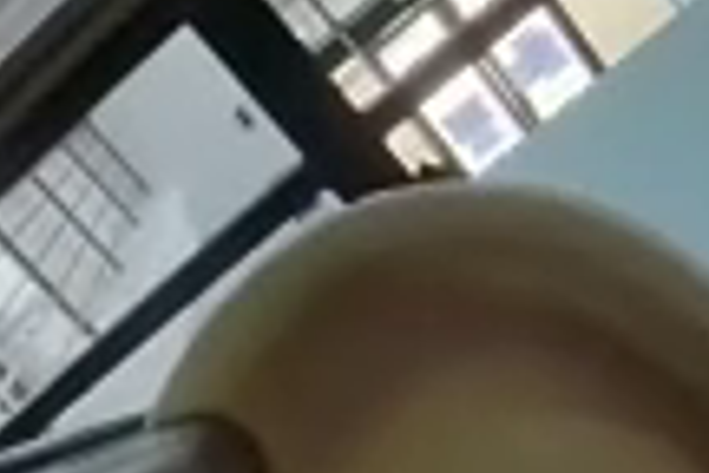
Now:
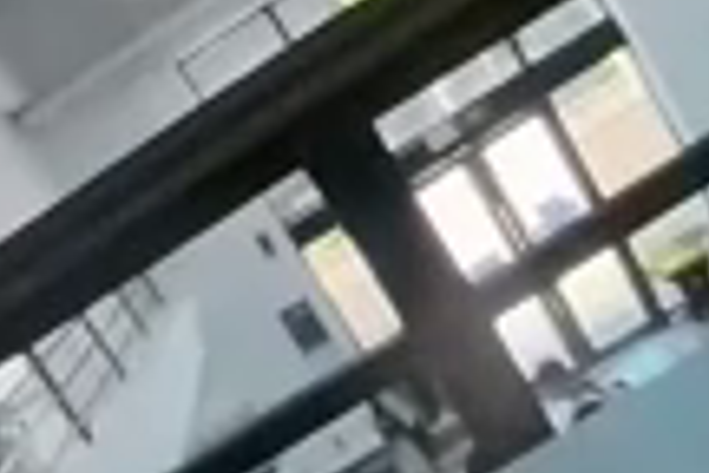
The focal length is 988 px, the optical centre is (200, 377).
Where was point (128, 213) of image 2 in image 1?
[31, 93]
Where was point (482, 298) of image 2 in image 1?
[381, 113]
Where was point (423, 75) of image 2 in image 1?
out of view
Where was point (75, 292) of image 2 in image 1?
out of view
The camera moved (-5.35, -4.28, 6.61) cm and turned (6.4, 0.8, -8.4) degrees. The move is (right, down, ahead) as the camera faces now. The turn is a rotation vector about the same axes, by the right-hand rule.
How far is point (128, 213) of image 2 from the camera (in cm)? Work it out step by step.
Match in image 1: (31, 93)
Lens distortion: too large to triangulate
Estimated depth ≈ 70.2 cm
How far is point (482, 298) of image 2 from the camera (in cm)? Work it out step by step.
Match in image 1: (381, 113)
Lens distortion: too large to triangulate
Estimated depth ≈ 72.5 cm
